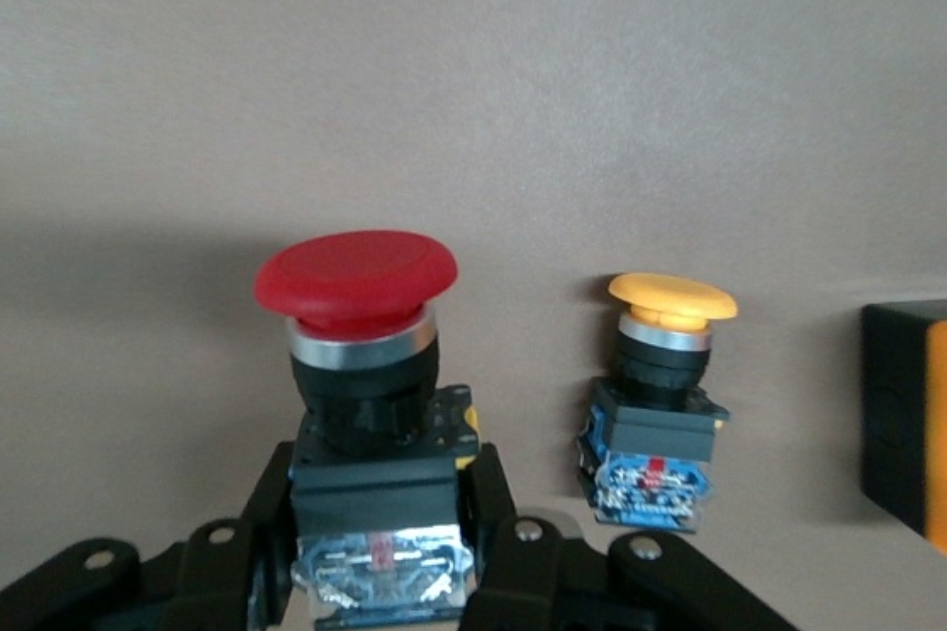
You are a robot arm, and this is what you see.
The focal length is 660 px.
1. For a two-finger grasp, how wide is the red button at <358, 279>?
approximately 3.8 cm
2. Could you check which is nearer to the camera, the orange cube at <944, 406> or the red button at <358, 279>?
the red button
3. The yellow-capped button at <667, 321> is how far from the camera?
approximately 19.3 cm
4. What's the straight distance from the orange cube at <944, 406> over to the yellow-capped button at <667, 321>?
approximately 8.1 cm
